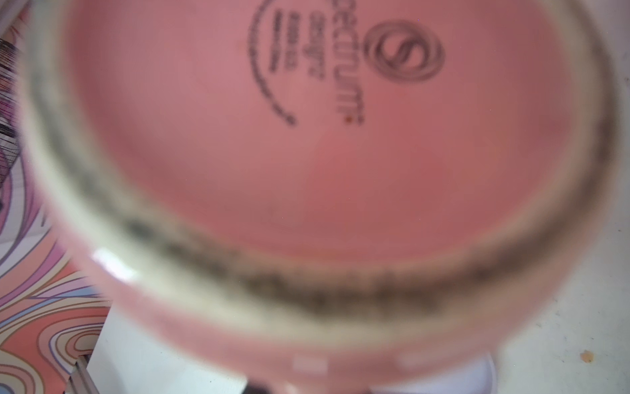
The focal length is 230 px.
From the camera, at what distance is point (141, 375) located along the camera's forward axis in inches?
15.57

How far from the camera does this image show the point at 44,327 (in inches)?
19.04

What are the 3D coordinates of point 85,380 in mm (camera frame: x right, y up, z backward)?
(-528, -396, -480)

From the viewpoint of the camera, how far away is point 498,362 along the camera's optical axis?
0.19m

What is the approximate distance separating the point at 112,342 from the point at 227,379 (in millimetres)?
386

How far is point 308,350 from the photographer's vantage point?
73 mm

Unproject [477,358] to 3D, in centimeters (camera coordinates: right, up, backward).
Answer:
(13.4, -12.6, -19.6)

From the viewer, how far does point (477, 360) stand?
19.6cm

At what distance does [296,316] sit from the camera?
0.09 metres

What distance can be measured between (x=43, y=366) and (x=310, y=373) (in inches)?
32.31

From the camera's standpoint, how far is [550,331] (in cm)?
18.5

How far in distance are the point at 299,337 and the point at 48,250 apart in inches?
29.45

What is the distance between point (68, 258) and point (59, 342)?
0.19m

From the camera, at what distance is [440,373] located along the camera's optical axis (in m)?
0.20

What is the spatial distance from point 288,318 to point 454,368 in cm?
19.4

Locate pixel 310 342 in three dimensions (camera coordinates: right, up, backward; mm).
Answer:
(-2, -46, -75)

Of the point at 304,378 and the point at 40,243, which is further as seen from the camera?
the point at 40,243

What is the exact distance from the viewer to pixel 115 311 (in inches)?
20.42

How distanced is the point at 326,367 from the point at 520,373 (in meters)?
0.21
